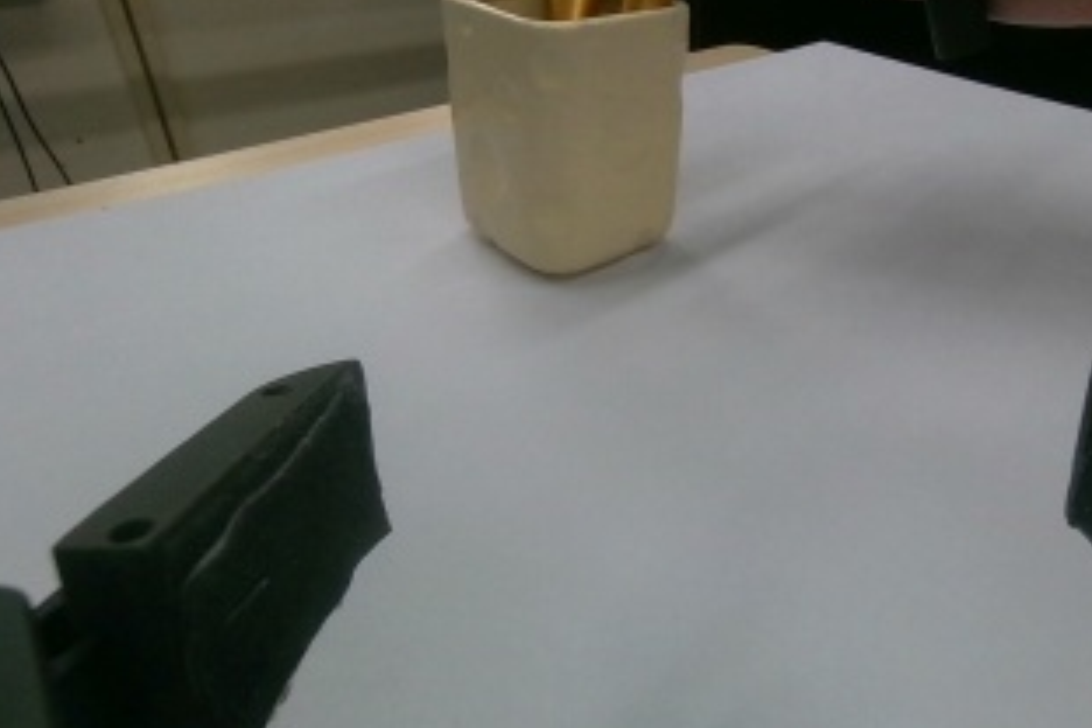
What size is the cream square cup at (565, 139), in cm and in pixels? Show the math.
Physical size ≈ 9.9 cm
Edges: (565, 22), (565, 271)
Size in pixels = 271 − 22 = 249 px
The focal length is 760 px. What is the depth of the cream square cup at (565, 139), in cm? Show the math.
Depth = focal length × physical size ÷ size in pixels = 760 × 9.9 ÷ 249 = 30.2 cm
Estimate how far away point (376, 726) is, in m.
0.17
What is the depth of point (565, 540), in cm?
21.7
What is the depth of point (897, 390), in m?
0.28
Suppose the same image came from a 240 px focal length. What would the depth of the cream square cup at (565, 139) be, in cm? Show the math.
Depth = focal length × physical size ÷ size in pixels = 240 × 9.9 ÷ 249 = 9.5 cm
